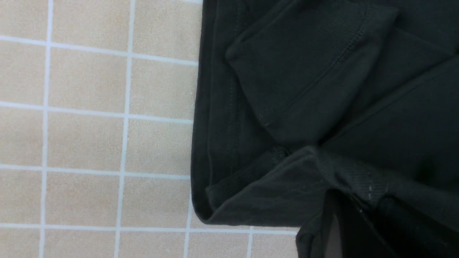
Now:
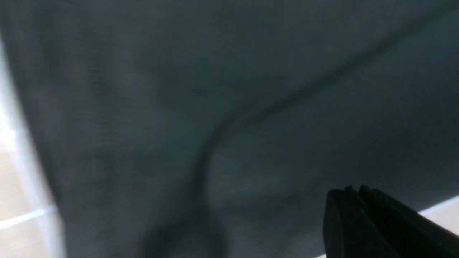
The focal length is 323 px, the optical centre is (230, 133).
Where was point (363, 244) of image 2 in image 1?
on the gripper
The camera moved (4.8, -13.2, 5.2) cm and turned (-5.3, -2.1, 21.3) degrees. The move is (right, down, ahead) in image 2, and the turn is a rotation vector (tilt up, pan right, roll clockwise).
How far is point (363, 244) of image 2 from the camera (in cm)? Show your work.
Match in image 1: it moves with the camera, so can't triangulate
Depth ≈ 8.5 cm
